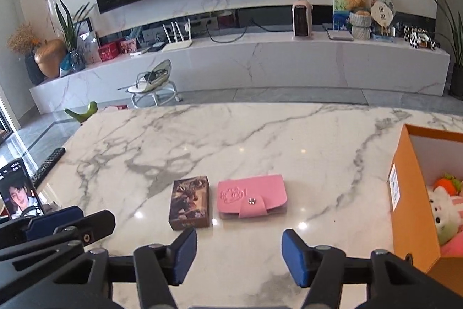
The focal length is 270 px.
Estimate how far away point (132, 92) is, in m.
1.44
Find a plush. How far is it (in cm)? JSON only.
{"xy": [445, 213], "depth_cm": 25.2}
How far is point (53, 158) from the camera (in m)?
0.58
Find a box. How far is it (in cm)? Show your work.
Location: (190, 194)
Opposite edges: (170, 203), (209, 203)
Span in the image = 209 − 170 = 39 px
Real span ≈ 6.0 cm
Depth = focal length × real span / span in the image = 270 × 6.0 / 39 = 41.5 cm
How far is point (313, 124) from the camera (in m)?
0.54
